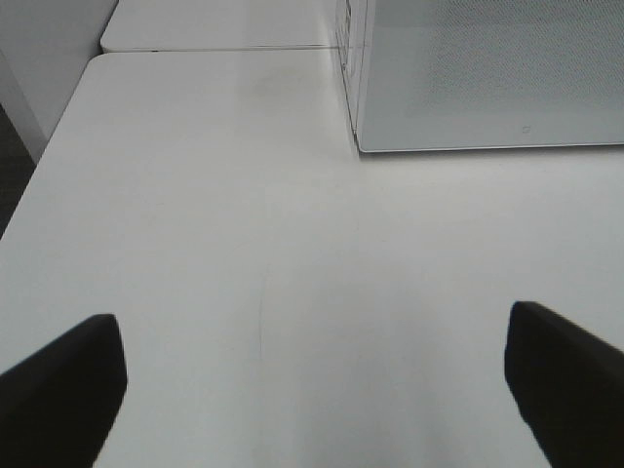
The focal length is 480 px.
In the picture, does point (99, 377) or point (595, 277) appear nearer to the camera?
point (99, 377)

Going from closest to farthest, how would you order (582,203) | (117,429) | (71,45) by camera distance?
(117,429), (582,203), (71,45)

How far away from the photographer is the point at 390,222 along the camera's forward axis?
1.570 feet

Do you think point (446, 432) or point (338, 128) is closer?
point (446, 432)

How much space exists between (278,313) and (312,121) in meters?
0.271

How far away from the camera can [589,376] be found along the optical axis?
8.9 centimetres

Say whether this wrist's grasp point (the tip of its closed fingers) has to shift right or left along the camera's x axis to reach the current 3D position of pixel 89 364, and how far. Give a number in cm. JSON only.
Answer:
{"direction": "left", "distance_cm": 4.7}

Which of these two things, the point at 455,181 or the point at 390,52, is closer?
the point at 390,52

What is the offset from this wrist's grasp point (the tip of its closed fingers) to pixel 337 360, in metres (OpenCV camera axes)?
(0.022, 0.084, 0.259)

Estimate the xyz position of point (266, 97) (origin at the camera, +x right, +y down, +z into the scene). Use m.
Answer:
(-0.056, -0.149, 0.624)

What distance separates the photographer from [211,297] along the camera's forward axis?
418mm

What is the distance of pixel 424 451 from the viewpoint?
1.096ft

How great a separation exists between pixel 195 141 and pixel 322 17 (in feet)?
1.142

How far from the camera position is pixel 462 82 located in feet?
1.546

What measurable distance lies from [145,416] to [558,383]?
32.1cm

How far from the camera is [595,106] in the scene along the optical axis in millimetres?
503

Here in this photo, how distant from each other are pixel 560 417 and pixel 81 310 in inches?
15.57

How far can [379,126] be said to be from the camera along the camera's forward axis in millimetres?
501

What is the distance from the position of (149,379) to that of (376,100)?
12.67 inches

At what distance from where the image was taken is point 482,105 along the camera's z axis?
1.622 ft

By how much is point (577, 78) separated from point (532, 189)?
116 mm

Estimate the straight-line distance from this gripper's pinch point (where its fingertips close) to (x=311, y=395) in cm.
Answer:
26.1

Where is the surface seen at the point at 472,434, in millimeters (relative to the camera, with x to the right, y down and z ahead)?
(114, 156, 342)

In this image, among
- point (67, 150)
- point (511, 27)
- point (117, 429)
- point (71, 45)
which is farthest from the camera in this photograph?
point (71, 45)

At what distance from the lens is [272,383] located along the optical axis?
36.6 centimetres

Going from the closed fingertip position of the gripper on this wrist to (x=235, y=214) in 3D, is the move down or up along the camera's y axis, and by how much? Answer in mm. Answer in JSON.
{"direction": "up", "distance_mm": 30}

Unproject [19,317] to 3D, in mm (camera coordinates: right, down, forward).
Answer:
(-241, 87, 403)
